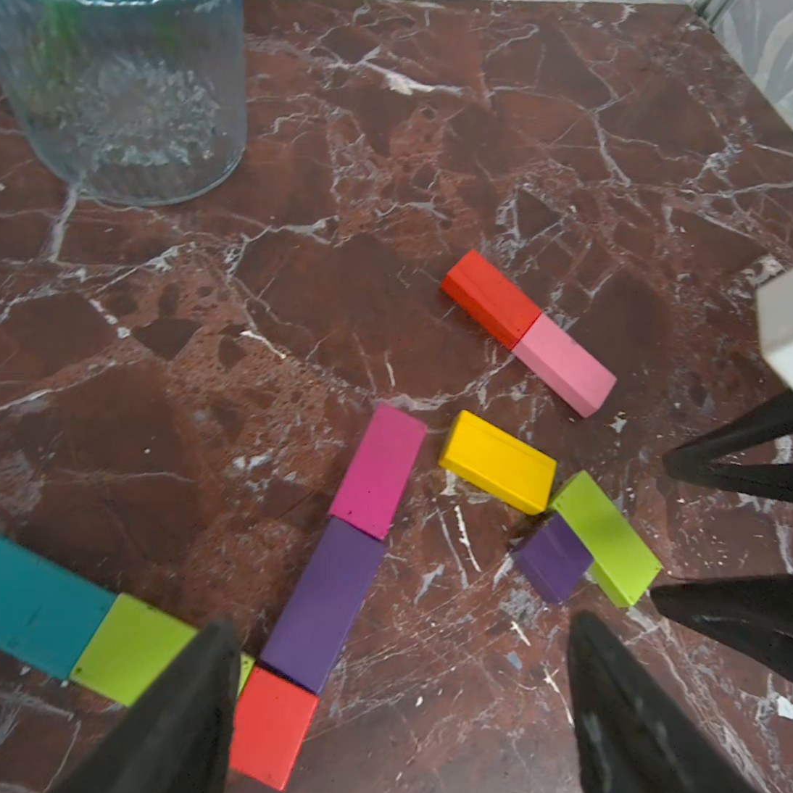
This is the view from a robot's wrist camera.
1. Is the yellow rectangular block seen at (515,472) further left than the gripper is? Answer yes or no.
No
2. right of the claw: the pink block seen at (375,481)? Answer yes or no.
No
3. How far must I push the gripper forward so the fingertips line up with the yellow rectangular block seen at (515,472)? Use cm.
14.6
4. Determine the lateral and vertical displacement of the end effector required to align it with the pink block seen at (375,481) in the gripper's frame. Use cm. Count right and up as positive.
(-1.4, -6.8)
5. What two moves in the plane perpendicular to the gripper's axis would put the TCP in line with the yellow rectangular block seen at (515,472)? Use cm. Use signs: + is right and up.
(6.0, -7.8)
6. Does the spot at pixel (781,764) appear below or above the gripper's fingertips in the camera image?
Below
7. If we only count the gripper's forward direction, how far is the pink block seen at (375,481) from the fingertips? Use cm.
12.6
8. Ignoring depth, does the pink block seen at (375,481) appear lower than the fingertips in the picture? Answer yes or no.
No
